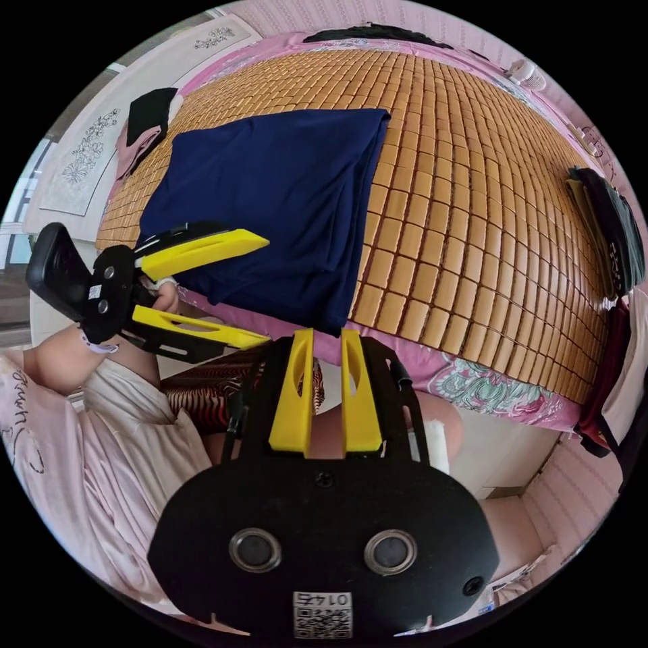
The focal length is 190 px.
Query: Find the depth of the surface at (363,435).
Result: 6.0cm
Query: From this vantage point, how far off is the surface at (457,224)?
Result: 17.6cm
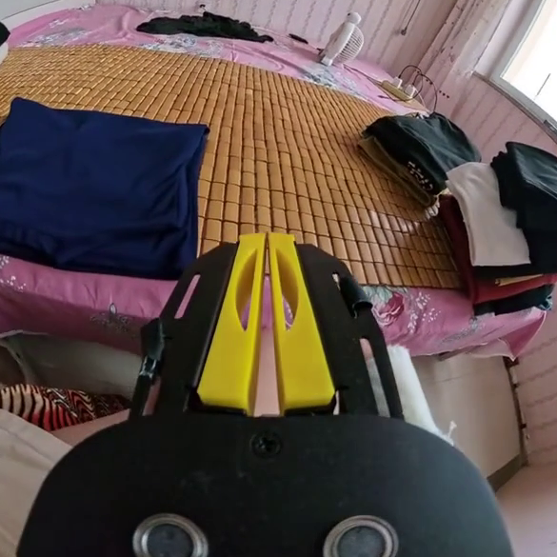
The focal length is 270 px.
Query: Find the depth of the surface at (266,120).
Result: 62.0cm
Query: From this vantage point, how far off is the surface at (274,184)?
Result: 49.2cm
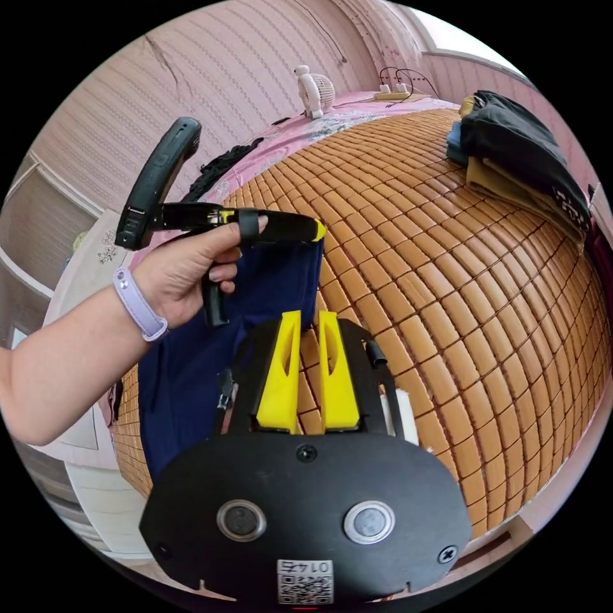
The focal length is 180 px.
Query: Find the depth of the surface at (393,171).
Result: 24.6cm
Query: From this vantage point, how far off is the surface at (406,168)?
Result: 23.8cm
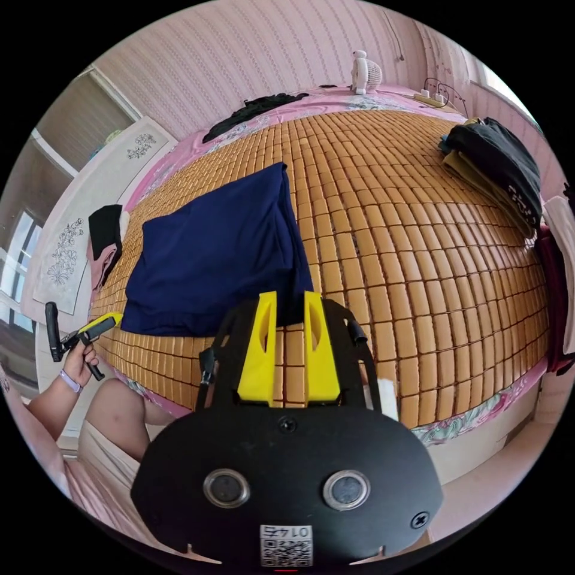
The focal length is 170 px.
Query: Find the depth of the surface at (353,193).
Result: 24.7cm
Query: From this vantage point, how far off is the surface at (390,329)?
Result: 17.0cm
